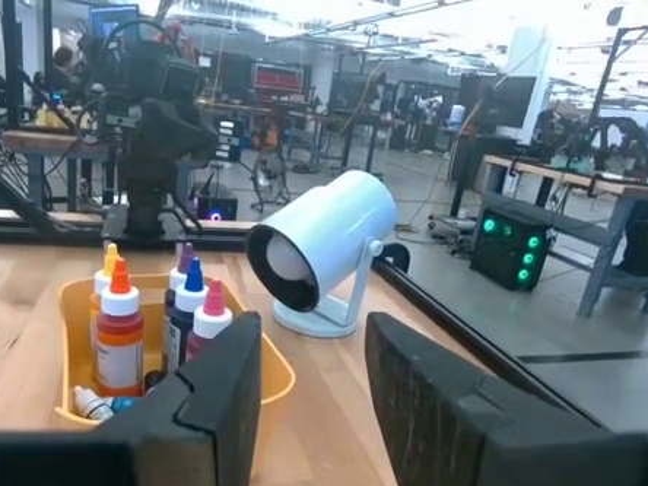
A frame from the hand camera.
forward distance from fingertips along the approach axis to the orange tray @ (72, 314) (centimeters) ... 27.2
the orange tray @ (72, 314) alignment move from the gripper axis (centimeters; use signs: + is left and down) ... [18.5, 12.9]
